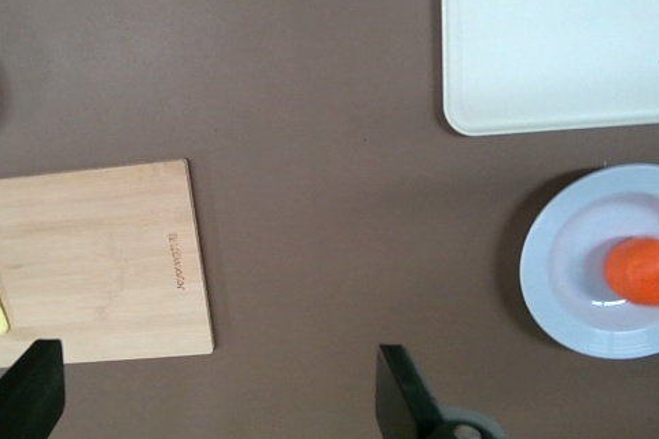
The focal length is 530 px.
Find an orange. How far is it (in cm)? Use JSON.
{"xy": [644, 269], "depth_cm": 55.2}
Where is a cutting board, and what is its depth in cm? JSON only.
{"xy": [92, 255], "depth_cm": 62.6}
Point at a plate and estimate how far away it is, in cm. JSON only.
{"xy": [621, 202], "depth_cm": 57.7}
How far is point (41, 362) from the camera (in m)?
0.14
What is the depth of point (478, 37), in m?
0.56
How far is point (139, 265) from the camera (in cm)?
62.5
